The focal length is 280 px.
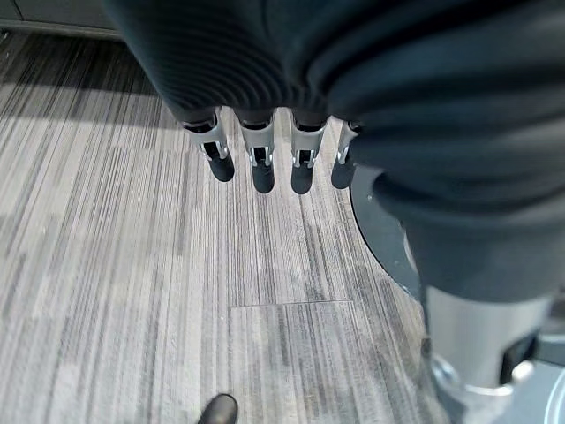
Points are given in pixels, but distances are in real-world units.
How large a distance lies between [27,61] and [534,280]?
4.063 feet

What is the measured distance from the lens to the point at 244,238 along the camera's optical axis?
677mm

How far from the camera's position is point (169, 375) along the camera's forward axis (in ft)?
1.689

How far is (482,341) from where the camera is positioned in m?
0.072

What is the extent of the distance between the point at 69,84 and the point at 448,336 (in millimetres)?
1091

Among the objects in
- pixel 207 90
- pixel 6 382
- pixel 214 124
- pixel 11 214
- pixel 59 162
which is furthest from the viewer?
pixel 59 162

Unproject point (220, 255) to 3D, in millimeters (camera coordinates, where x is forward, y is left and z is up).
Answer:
(644, 160, -66)

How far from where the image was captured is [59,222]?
2.005 feet

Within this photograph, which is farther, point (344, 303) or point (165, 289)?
point (344, 303)

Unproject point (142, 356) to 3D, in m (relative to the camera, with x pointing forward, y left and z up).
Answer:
(0.521, 0.274, -0.242)

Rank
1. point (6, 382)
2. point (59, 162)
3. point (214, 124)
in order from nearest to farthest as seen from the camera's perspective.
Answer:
point (214, 124)
point (6, 382)
point (59, 162)

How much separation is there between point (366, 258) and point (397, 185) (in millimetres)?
676

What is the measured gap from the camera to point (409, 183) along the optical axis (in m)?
0.064

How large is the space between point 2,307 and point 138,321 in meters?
0.247

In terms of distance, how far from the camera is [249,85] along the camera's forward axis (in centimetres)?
6.8

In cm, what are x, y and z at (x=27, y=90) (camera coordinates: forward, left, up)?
(76.6, 72.8, 38.2)

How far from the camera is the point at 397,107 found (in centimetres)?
5.4

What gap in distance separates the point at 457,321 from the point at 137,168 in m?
0.794

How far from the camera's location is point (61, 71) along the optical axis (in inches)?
32.43

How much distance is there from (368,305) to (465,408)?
0.596 metres

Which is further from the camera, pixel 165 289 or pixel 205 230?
pixel 205 230

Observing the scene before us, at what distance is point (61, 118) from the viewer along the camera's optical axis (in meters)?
0.743

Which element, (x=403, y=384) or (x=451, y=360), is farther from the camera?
(x=403, y=384)
